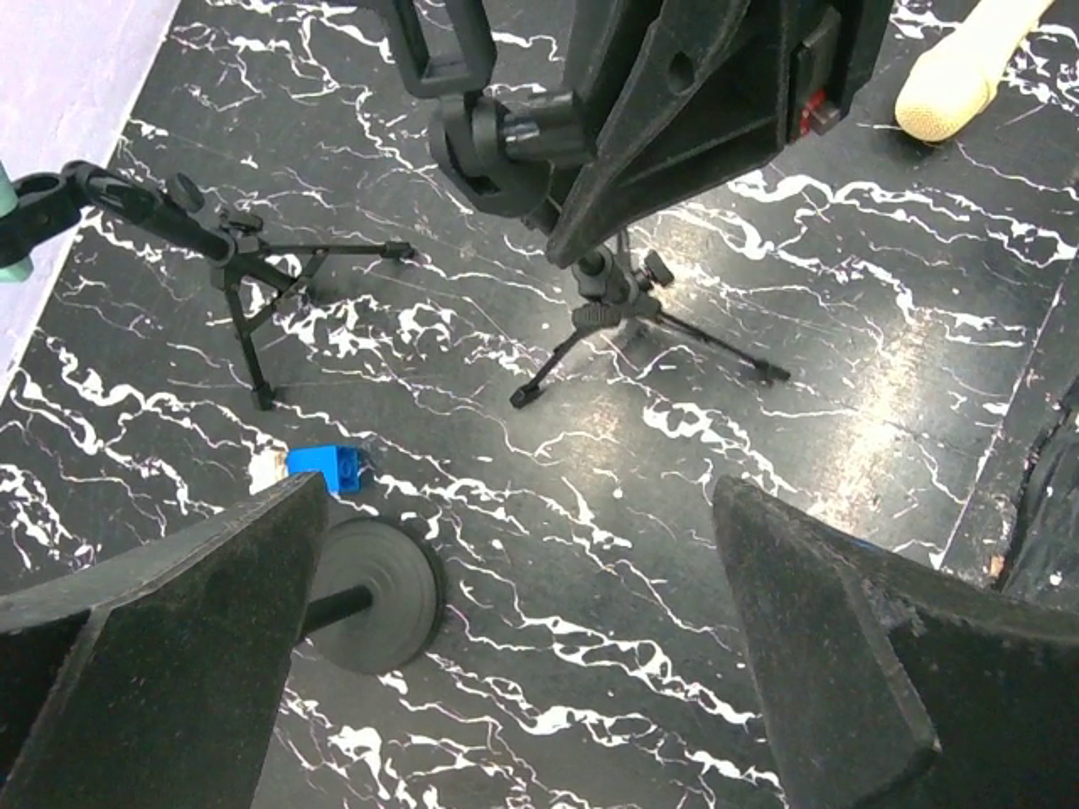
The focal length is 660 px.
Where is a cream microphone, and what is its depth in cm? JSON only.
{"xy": [953, 80], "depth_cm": 38.3}
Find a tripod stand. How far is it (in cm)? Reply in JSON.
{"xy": [616, 287], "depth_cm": 34.4}
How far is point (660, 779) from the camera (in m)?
0.422
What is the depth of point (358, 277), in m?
0.500
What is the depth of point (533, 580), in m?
0.451
